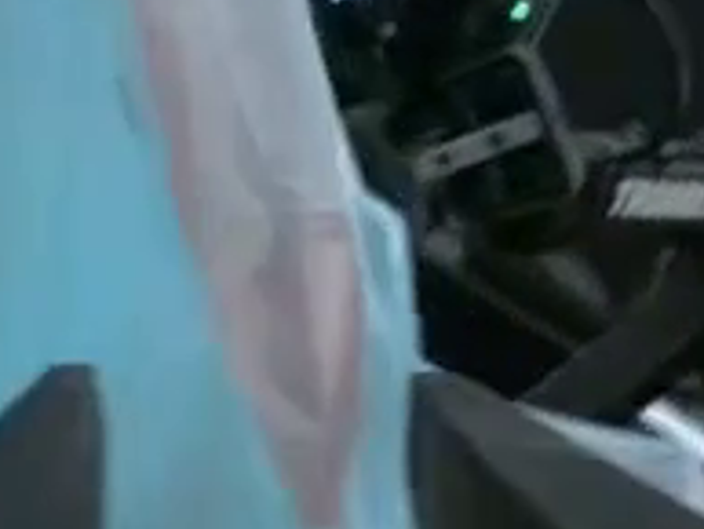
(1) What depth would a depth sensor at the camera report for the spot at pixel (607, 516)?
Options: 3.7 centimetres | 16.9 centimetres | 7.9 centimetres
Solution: 7.9 centimetres
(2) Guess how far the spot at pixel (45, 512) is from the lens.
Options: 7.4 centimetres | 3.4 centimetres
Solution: 7.4 centimetres
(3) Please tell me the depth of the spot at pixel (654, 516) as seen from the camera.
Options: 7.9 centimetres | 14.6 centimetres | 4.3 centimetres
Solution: 7.9 centimetres
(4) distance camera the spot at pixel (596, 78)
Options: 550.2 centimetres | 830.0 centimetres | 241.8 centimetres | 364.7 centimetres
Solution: 241.8 centimetres
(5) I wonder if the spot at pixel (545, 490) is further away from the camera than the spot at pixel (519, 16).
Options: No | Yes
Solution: No
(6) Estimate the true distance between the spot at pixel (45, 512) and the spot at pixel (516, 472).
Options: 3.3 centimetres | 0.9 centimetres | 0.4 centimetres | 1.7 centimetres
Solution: 3.3 centimetres
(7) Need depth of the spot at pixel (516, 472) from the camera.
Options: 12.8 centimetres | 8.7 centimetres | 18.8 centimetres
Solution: 8.7 centimetres
